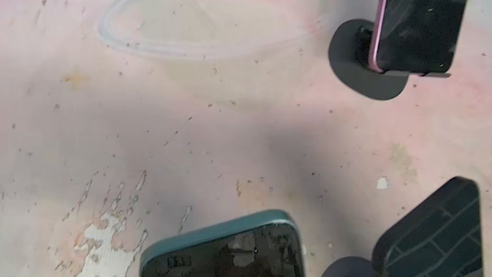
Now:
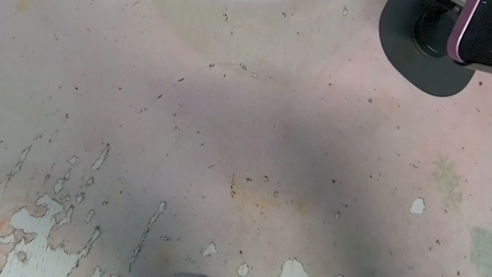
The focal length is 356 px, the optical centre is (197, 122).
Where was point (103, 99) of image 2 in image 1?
[137, 141]
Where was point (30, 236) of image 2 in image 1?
[99, 242]
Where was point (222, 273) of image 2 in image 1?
hidden
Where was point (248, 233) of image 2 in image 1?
hidden
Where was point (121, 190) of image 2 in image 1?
[158, 202]
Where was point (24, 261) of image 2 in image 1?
[96, 261]
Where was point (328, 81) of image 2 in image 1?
[297, 102]
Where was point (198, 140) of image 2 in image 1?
[207, 159]
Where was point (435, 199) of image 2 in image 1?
[395, 176]
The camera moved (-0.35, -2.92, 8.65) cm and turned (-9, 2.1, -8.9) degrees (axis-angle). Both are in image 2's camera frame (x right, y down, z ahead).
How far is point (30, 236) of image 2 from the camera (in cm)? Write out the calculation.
Same point in image 1: (99, 242)
Lens distortion: small, but non-square pixels can throw off triangulation
Depth ≈ 20.0 cm
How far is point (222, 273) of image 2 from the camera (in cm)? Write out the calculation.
Same point in image 1: hidden, so can't triangulate
Depth ≈ 21.3 cm
